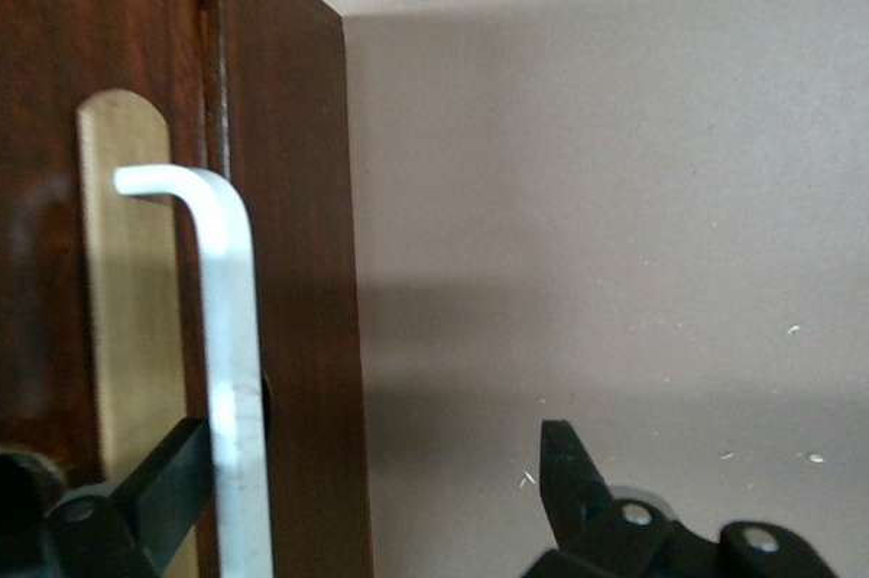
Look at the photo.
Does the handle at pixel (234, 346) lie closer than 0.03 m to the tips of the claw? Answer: No
